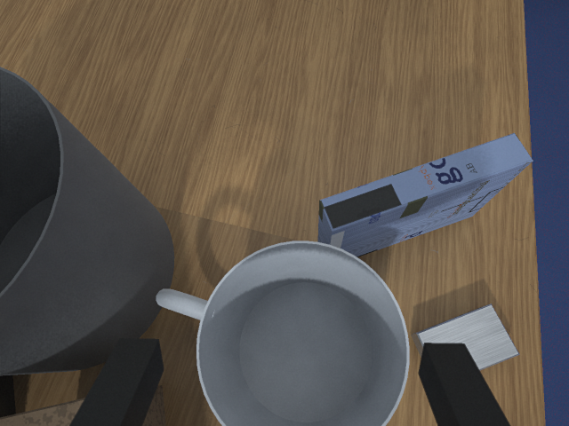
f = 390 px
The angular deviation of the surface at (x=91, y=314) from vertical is 0°.
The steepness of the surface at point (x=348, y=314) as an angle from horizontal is 0°.
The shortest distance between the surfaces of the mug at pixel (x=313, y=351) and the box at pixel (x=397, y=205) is 8 millimeters.
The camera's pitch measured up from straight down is 21°.
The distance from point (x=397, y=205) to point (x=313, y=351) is 115 millimeters.
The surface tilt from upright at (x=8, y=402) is 0°.
